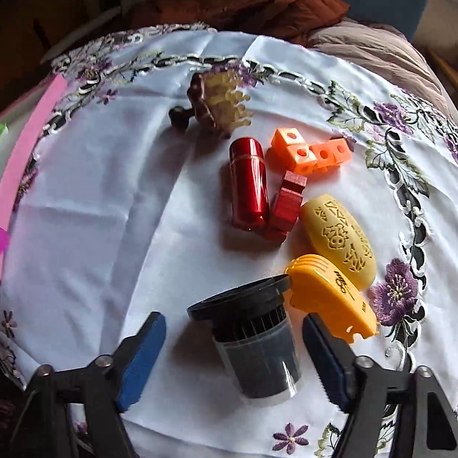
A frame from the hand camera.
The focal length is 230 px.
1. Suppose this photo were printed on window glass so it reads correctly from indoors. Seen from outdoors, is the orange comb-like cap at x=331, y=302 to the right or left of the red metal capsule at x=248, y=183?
left
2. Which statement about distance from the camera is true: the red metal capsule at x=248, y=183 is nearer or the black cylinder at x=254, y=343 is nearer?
the black cylinder is nearer
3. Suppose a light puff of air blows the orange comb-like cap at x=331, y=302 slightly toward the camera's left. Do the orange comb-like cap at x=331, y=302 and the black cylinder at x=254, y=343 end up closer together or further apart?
closer together
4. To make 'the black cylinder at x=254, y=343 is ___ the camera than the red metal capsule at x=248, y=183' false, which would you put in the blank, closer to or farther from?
farther from
